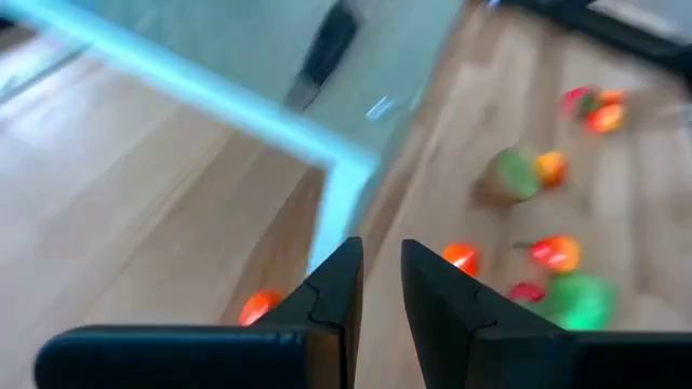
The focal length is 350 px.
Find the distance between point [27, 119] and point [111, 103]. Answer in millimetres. 61 millimetres
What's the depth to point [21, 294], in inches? 8.6 inches
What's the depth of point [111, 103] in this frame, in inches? 12.1 inches
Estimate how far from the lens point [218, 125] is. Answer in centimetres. 31.7 centimetres
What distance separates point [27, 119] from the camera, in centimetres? 28.3 centimetres
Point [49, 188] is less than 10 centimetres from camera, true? No
